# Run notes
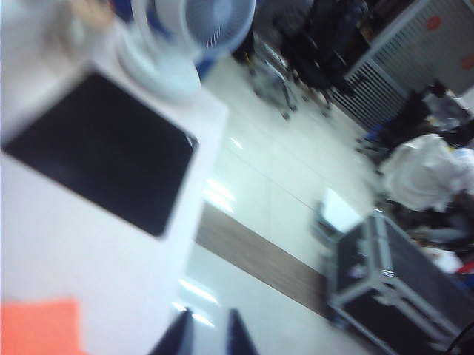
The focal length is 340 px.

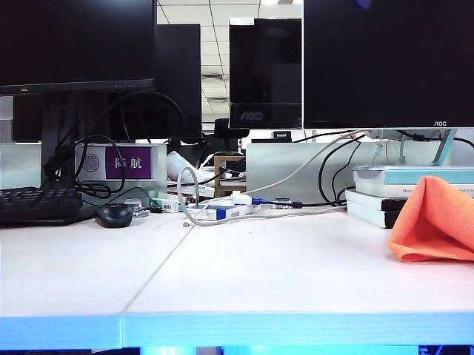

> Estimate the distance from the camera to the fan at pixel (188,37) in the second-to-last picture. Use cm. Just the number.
71.2
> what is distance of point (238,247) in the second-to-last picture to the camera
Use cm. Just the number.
175.5
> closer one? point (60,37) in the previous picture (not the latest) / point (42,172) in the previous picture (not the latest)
point (42,172) in the previous picture (not the latest)
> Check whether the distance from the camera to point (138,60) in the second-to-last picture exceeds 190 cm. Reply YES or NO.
NO
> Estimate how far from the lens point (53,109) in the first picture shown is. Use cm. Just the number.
57.5
